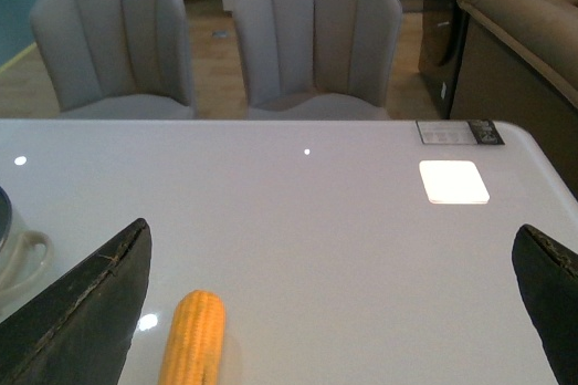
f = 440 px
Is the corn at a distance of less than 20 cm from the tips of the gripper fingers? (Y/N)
N
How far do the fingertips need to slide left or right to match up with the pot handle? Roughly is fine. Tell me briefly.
About 25 cm left, I think.
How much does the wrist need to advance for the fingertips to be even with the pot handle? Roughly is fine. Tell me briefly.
19 cm along the approach axis.
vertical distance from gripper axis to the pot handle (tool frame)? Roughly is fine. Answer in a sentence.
The pot handle is 22 cm down.
